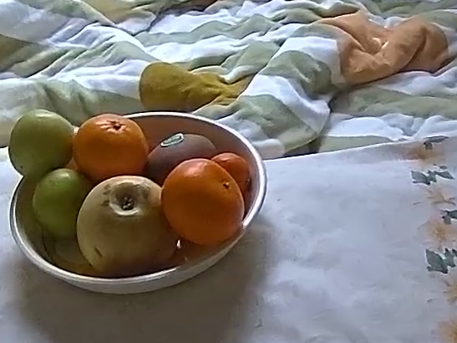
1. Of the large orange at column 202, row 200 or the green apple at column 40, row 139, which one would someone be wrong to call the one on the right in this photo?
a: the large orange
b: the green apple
b
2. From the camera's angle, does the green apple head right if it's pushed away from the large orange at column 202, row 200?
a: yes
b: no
b
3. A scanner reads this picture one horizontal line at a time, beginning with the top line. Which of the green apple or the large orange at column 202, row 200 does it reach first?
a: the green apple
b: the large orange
a
